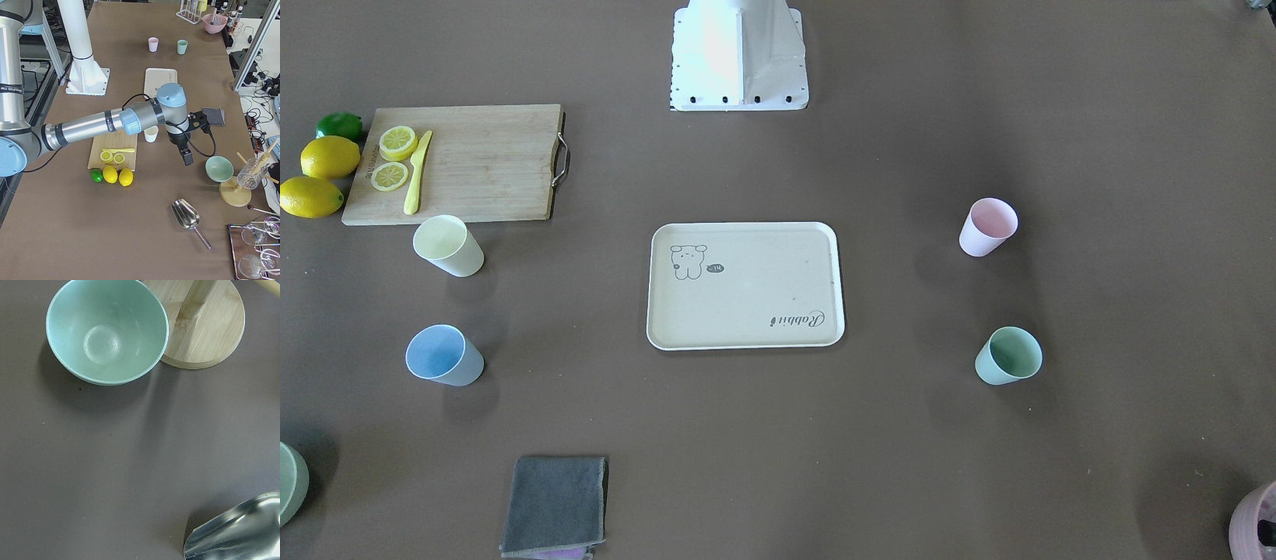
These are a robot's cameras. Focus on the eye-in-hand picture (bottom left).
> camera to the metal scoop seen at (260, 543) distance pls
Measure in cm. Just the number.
41.1
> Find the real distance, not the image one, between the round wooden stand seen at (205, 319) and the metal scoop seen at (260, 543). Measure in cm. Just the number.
27.1
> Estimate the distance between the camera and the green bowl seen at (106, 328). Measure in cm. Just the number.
45.4
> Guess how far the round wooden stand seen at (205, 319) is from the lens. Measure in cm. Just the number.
47.2
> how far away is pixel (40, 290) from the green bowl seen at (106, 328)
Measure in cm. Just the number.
9.7
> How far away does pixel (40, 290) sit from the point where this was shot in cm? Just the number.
46.1
